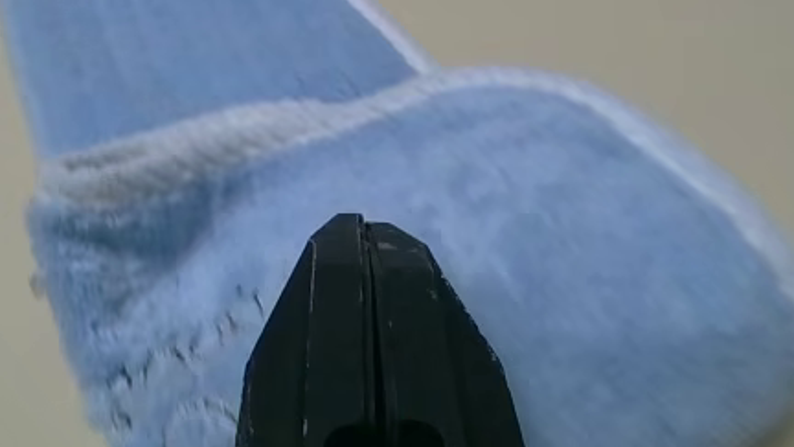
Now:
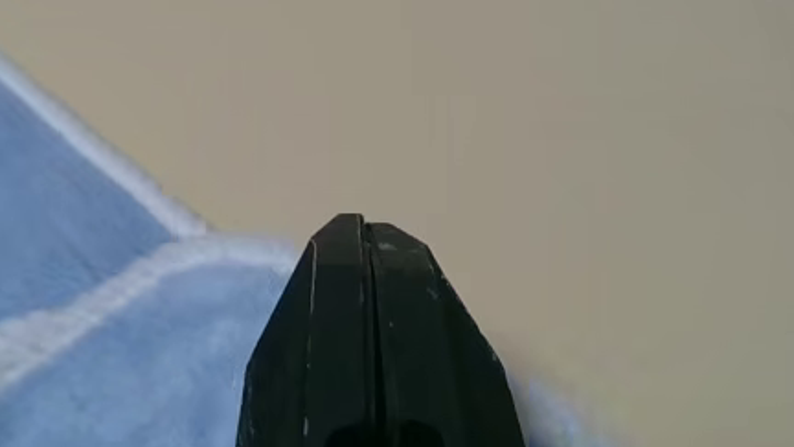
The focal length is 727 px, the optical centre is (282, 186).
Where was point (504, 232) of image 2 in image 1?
[709, 156]
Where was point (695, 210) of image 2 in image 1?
out of view
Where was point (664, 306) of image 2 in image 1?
out of view
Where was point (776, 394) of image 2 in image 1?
out of view
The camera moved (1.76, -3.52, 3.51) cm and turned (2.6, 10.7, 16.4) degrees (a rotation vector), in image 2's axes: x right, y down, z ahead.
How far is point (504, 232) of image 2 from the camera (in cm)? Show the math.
Same point in image 1: (709, 156)
Lens distortion: small
Without the rotation = (709, 156) rotated by (-2.6, -10.7, -16.4) degrees = (525, 99)
Shift in y = 99 − 232 = -133 px
Pixels from centre = 99 − 186 = -87 px
Depth = (focal length × move down − pixels from centre × move ahead) ÷ shift = (727 × (-3.52) − (-87) × 3.51) ÷ (-133) = (-2559.04 − (-305.37)) ÷ (-133) = -2253.67 ÷ (-133) = 16.9 cm
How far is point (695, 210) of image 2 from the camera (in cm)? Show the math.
Same point in image 1: out of view, so can't triangulate
Depth by eye ≈ 16.5 cm
